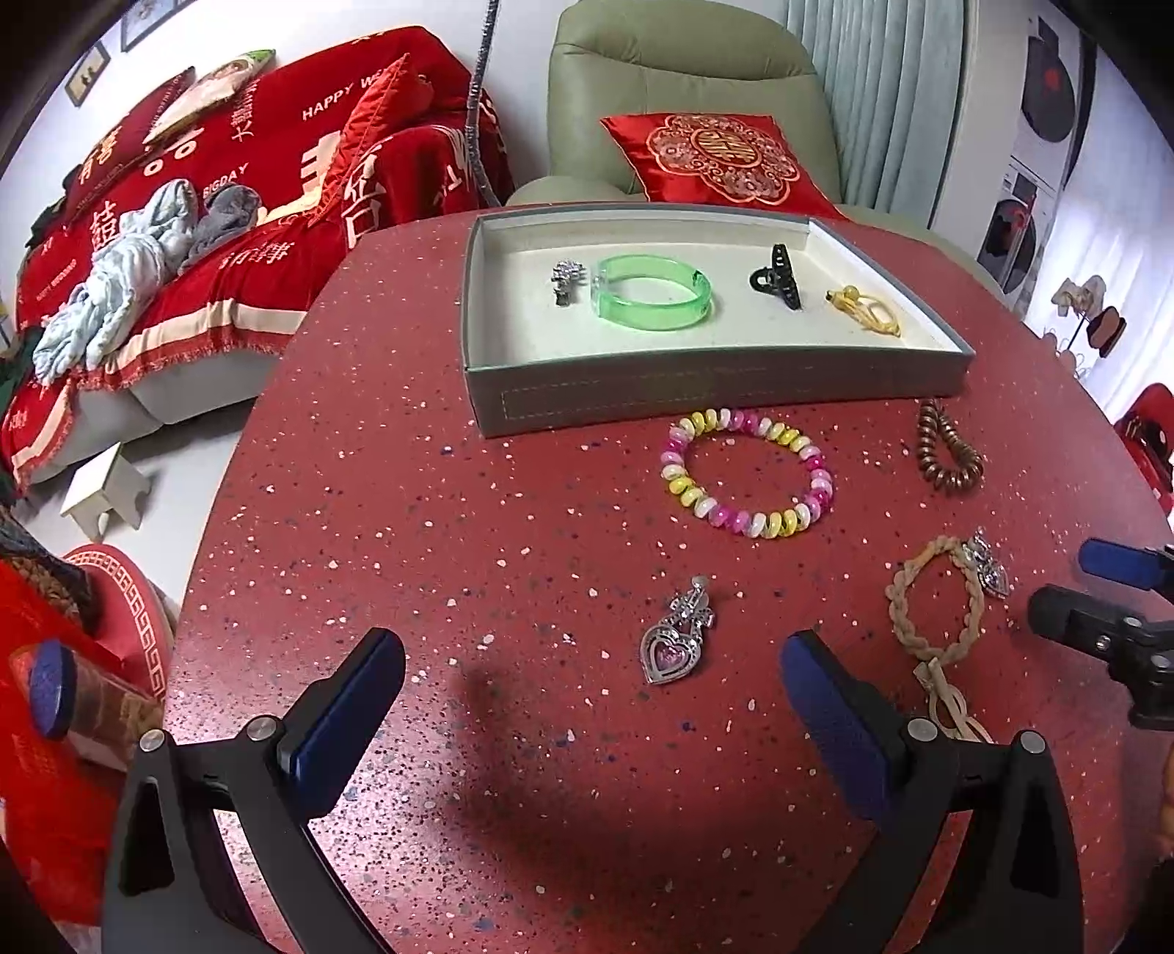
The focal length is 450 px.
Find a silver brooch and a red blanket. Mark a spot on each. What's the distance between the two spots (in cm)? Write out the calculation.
Silver brooch: pixel (670, 647), depth ≈ 13.1 cm
Red blanket: pixel (422, 166), depth ≈ 54.0 cm
Difference across the image ≈ 65.1 cm
Depth difference = 54.0 - 13.1 = 40.9 cm
Total distance = √(difference across the image² + depth difference²) = √(65.1² + 40.9²) = 76.9 cm
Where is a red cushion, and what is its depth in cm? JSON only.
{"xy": [687, 157], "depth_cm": 64.8}
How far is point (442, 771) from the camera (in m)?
0.112
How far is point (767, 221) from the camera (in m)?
0.313
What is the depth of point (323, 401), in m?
0.211
